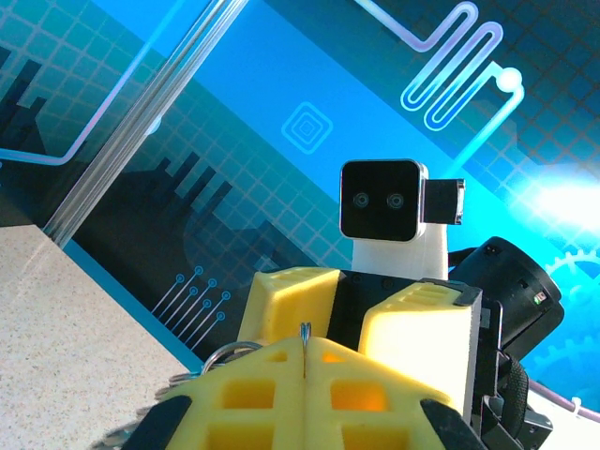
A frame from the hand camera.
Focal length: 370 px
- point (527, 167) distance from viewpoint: 61.6 centimeters
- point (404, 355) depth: 10.1 centimeters
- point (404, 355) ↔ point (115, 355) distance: 59.6 centimeters
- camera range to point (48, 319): 53.9 centimeters
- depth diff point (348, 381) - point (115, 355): -50.2 centimeters
